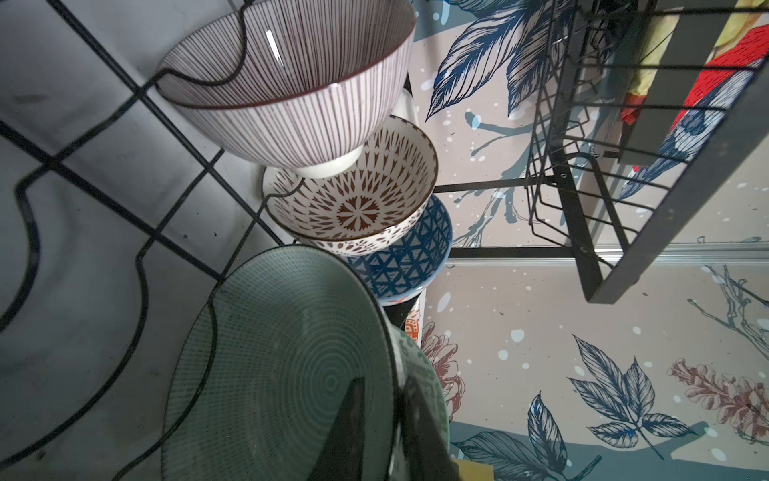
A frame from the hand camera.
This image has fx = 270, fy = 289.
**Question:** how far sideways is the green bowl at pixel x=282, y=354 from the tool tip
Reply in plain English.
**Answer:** It's 0.048 metres left.

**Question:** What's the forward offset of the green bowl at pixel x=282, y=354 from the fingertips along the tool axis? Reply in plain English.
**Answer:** The green bowl at pixel x=282, y=354 is 0.033 metres ahead.

